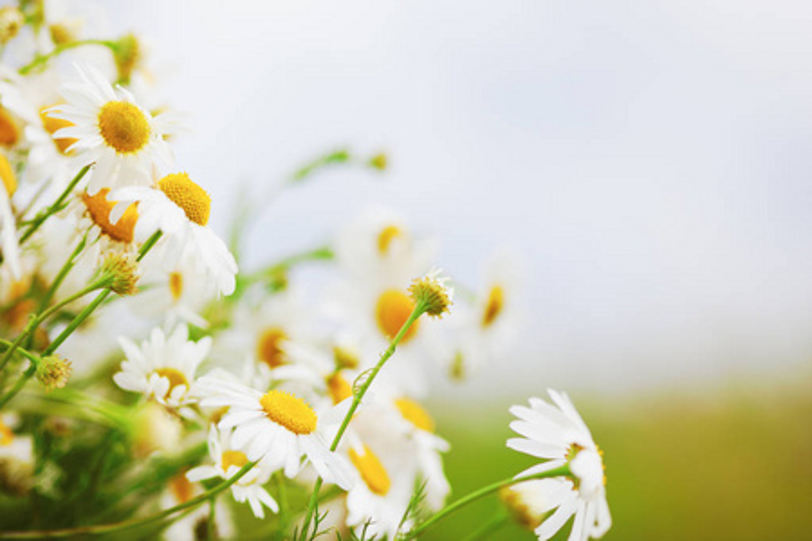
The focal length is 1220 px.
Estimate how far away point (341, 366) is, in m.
0.353
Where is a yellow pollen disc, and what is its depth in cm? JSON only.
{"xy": [289, 412], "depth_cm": 28.5}
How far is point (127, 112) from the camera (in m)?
0.291
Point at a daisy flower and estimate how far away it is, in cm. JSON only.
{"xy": [276, 428], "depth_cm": 27.9}
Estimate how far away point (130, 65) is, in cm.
37.1
